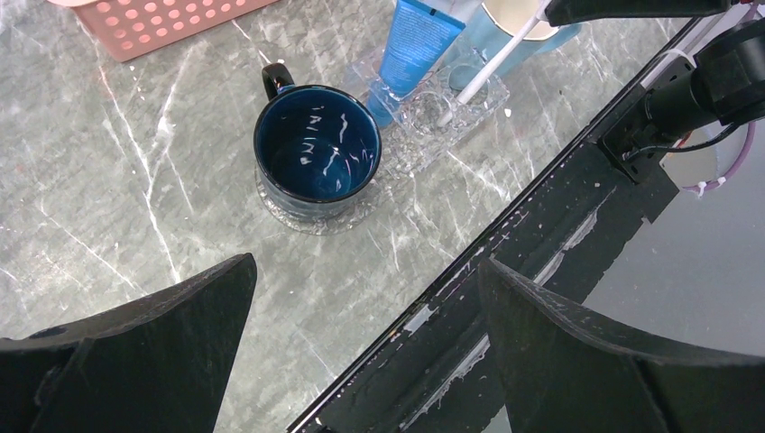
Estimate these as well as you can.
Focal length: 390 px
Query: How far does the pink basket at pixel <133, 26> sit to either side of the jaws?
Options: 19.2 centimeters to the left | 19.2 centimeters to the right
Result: 19.2 centimeters to the left
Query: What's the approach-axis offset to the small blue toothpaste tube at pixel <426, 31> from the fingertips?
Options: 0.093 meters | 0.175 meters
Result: 0.175 meters
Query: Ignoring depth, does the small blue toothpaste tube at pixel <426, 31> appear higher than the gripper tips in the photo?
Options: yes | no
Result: yes
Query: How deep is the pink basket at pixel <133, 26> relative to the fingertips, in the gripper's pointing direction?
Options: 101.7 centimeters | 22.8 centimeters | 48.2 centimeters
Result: 22.8 centimeters
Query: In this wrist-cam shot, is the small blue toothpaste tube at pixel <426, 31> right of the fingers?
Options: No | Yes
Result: Yes
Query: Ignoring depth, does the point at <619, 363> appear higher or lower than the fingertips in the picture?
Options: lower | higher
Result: lower
